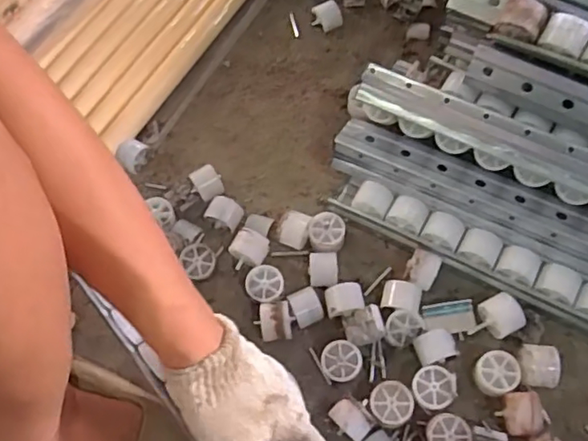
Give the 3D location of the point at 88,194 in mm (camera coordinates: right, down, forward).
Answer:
(-118, -15, 333)

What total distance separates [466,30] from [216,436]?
43.3cm

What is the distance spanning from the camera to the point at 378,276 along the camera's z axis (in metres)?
0.56

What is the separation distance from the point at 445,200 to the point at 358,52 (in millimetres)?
233

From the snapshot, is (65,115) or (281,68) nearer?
(65,115)

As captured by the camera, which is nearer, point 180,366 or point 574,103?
point 180,366

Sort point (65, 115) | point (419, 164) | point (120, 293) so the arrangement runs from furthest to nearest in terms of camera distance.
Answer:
point (419, 164), point (120, 293), point (65, 115)

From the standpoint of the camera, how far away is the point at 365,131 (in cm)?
55.5

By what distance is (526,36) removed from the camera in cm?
47.5

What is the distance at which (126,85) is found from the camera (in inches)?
25.64

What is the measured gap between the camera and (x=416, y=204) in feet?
1.79

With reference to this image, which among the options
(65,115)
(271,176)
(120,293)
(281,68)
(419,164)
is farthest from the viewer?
(281,68)

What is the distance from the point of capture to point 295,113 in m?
0.65

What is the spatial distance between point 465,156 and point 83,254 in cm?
35.0

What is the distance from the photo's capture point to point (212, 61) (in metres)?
0.69

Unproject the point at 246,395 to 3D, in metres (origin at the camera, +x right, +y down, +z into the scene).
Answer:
(-0.032, 0.117, 0.387)

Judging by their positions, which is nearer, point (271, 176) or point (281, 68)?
point (271, 176)

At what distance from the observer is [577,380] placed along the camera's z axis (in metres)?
0.51

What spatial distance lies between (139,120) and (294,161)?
0.588ft

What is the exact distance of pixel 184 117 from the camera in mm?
654

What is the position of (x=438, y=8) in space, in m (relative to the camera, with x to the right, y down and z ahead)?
(0.168, -0.247, 0.677)

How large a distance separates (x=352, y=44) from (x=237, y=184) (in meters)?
0.22

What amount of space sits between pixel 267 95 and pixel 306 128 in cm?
6.5
